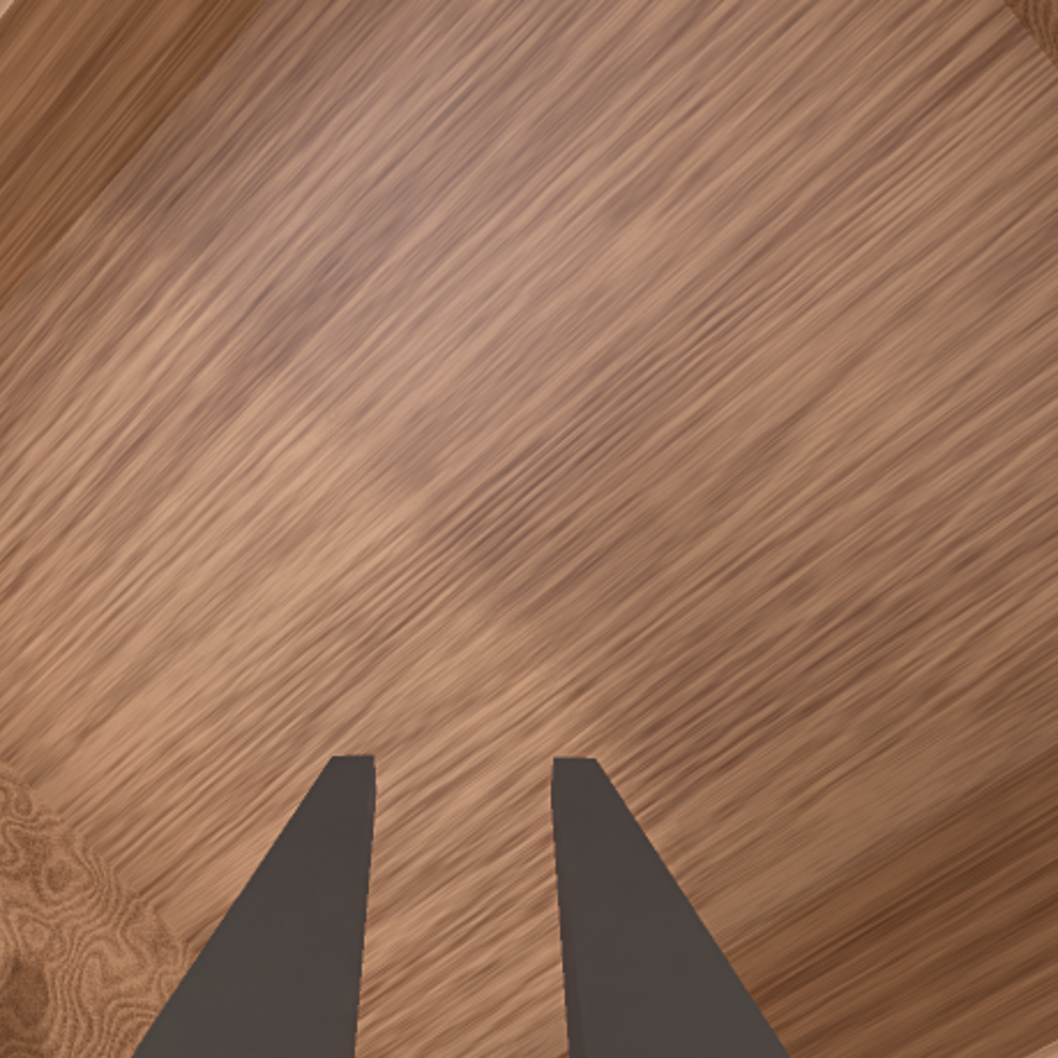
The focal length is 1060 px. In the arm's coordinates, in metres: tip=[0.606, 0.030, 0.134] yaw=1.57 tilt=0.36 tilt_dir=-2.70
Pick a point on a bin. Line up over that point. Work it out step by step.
Bin: pixel (487, 522)
Spot straight below the gripper: (539, 549)
Offset right in the picture ≈ -0.012 m
Offset up in the picture ≈ 0.006 m
Picture right, in the arm's axes = (cos(yaw), sin(yaw)) = (cos(1.57), sin(1.57)) = (0.001, 1.000)
Picture up, in the arm's axes = (-sin(yaw), cos(yaw)) = (-1.000, 0.001)
Move = offset right · picture right + offset up · picture up = -0.012 · (0.001, 1.000) + 0.006 · (-1.000, 0.001) = (-0.006, -0.012) m
New position = tip + move = (0.606, 0.030) + (-0.006, -0.012) = (0.600, 0.018) m
Distance to move = √((-0.006)² + (-0.012)²) = 0.013 m
Already lined up (within 0.02 m)? 0.013 < 0.02, so yes
